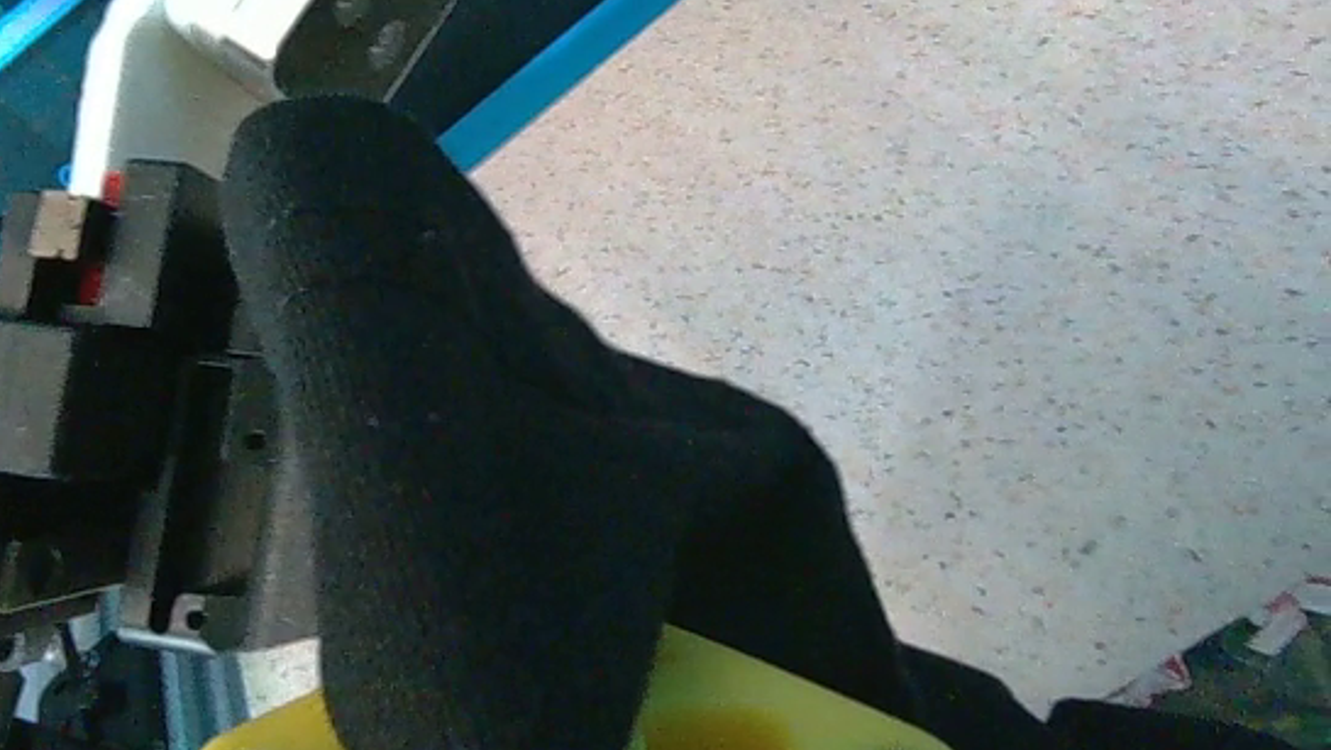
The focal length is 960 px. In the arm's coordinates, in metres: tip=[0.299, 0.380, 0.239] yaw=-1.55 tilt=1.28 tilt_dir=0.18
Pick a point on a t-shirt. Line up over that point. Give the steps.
T-shirt: at (475, 509)
Where the gripper would land: (567, 653)
Error right in the picture ≈ 0.010 m (measured parallel to the ground, though from here the point appears left of the landing spot)
Error up in the picture ≈ -0.005 m (measured parallel to the ground, though from here the point appears above the landing spot)
Picture right, in the arm's axes = (cos(yaw), sin(yaw)) = (cos(-1.55), sin(-1.55)) = (0.021, -1.000)
Picture up, in the arm's axes = (-sin(yaw), cos(yaw)) = (1.000, 0.021)
Move = error right × picture right + error up × picture up = 0.010 × (0.021, -1.000) + (-0.005) × (1.000, 0.021) = (-0.005, -0.010) m
New position = tip + move = (0.299, 0.380) + (-0.005, -0.010) = (0.294, 0.370) m
Length of the move = √((-0.005)² + (-0.010)²) = 0.011 m
Lined up before the move (within 0.02 m)? 0.011 < 0.02, so yes
